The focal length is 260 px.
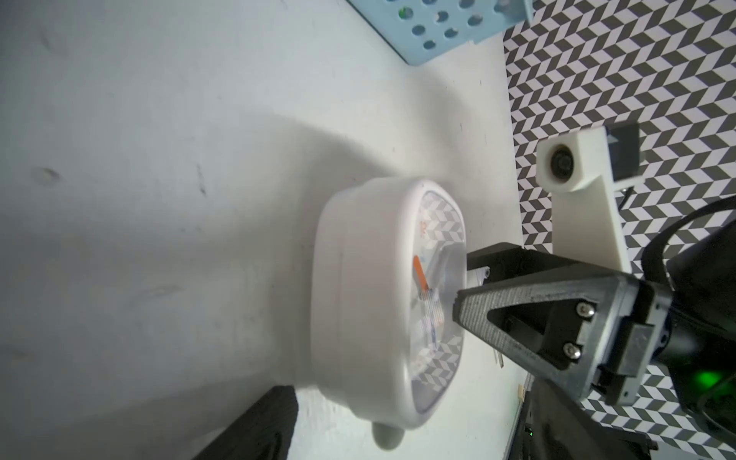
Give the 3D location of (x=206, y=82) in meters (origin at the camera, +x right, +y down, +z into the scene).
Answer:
(-0.059, -0.049, 0.083)

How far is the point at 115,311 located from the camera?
0.210 ft

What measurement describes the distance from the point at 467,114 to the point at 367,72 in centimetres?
19.4

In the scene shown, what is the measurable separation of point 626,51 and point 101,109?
2.469 ft

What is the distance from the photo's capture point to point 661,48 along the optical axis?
46.9cm

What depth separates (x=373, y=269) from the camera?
82mm

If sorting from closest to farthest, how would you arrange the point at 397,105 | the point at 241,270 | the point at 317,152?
the point at 241,270 → the point at 317,152 → the point at 397,105

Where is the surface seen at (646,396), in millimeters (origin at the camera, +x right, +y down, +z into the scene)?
(564, 311, 560)

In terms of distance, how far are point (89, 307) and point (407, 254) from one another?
80 mm

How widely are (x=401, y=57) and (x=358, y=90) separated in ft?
0.206

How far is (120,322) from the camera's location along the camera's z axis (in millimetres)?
65

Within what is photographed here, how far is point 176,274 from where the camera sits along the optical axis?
74mm

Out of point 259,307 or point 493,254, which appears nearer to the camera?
point 259,307

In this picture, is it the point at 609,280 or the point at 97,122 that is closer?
the point at 97,122

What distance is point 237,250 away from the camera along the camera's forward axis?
0.088 meters

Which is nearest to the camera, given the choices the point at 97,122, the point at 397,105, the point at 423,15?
the point at 97,122

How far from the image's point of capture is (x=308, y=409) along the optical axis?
4.24 inches

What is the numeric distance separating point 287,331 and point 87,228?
0.207ft

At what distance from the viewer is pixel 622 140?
0.486ft

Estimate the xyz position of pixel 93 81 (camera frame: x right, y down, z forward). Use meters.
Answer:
(-0.072, -0.038, 0.063)

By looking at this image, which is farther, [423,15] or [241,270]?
[423,15]

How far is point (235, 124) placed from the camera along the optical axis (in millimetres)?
90

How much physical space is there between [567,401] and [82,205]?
0.465 feet
